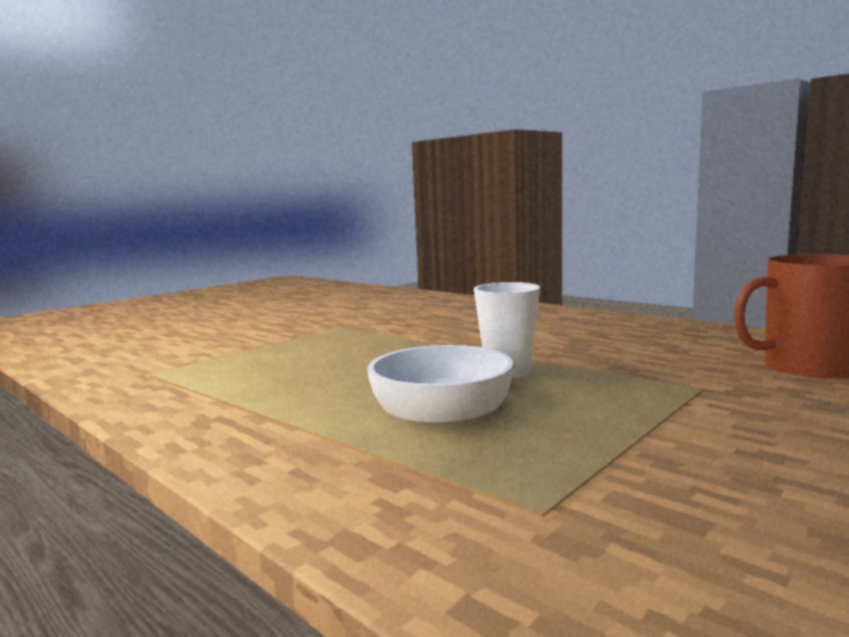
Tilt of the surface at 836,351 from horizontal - 88 degrees
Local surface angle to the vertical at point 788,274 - 2 degrees
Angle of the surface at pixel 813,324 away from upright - 2 degrees
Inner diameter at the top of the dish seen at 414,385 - 4.9 inches
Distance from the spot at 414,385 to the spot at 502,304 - 6.0 inches
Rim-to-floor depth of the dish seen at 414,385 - 1.2 inches
